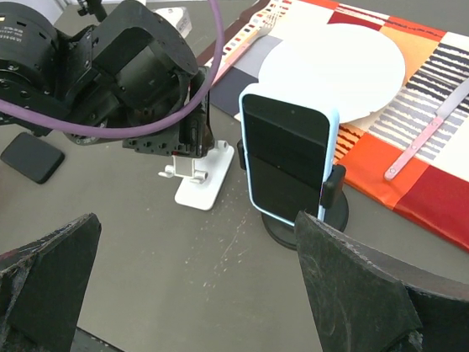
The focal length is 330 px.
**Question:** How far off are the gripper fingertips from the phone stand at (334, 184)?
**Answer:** Approximately 15.0 centimetres.

